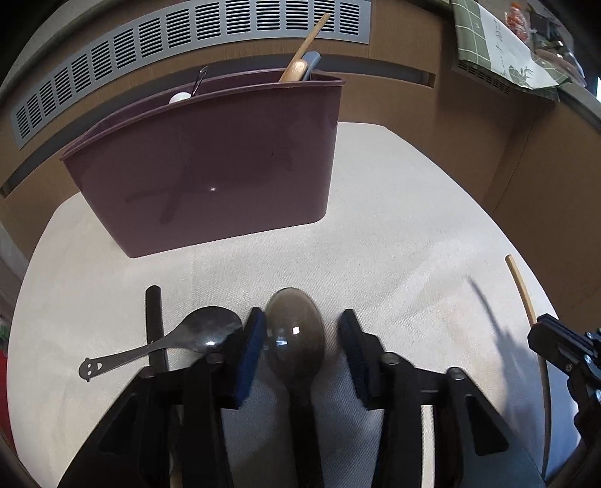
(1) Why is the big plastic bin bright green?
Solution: It isn't green; it's maroon.
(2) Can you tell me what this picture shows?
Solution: A robot gripper is over a white-covered table with spoons and thin sticks on it, and a large plastic container holding utensils stands at the back.
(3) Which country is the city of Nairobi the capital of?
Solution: Nairobi is the capital of Kenya.
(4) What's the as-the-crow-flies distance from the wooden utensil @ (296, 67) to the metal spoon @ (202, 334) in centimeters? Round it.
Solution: 19 centimetres
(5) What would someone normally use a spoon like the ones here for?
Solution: A spoon is normally used for eating, stirring or serving food.
